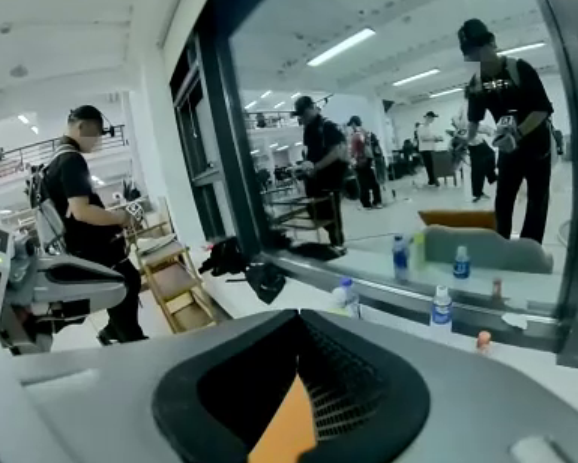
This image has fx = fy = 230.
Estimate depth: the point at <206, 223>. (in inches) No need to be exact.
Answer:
In this image, the depth of the point at <206, 223> is roughly 93 in.
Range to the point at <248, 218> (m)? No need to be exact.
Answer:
The point at <248, 218> sits 1.57 m from the camera.
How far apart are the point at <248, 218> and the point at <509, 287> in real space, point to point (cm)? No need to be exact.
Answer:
distance from the point at <248, 218> to the point at <509, 287> is roughly 148 cm
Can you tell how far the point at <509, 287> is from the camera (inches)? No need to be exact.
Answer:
The point at <509, 287> is at a depth of 25 in.
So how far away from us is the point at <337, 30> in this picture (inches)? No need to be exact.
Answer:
The z-distance from the camera to the point at <337, 30> is 96 in.
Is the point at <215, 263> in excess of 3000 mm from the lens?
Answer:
No
